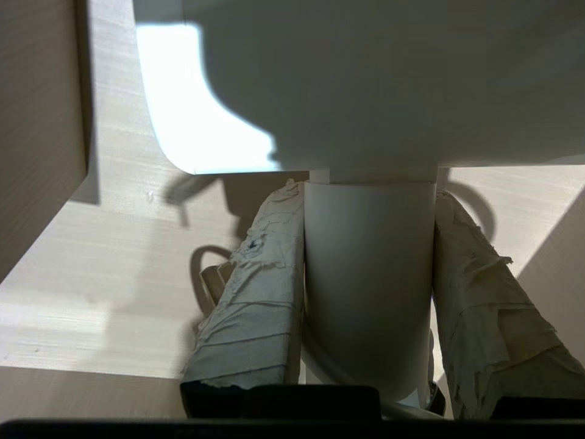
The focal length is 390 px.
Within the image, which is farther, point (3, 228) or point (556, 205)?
point (556, 205)

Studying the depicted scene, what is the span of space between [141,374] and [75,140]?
0.582 feet

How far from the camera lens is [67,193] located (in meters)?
0.19

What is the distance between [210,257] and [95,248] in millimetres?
62

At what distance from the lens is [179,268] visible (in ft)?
0.78

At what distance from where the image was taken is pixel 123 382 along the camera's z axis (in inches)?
11.24

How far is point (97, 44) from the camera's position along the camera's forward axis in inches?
7.00

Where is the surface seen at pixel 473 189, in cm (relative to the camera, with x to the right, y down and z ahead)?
(9.8, -1.6, 20.4)

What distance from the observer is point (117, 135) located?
7.79 inches

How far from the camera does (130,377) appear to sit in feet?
0.95

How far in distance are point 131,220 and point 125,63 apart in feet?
0.26

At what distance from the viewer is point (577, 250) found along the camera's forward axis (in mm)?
186

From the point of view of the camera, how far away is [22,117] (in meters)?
0.15

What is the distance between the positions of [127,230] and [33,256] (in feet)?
0.18

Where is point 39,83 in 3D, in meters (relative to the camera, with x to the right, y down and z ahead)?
(-0.093, -0.050, 0.155)

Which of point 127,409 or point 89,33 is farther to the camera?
point 127,409

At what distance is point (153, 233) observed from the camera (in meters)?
0.23

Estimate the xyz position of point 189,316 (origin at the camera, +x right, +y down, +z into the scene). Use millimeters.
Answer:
(-65, 62, 259)

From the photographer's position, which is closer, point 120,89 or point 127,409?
point 120,89

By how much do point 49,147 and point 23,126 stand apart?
0.02 metres

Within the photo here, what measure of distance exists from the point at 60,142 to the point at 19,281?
0.11 m
